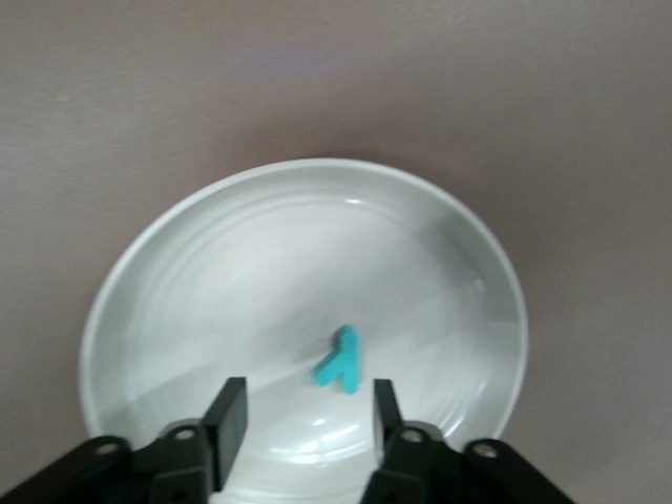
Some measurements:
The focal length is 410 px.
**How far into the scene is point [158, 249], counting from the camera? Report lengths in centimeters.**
16

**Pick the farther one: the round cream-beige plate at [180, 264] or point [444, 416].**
point [444, 416]

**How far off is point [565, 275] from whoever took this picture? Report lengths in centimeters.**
22

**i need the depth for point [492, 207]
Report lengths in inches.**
8

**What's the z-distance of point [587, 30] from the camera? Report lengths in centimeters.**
19

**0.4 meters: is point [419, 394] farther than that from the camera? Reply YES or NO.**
NO

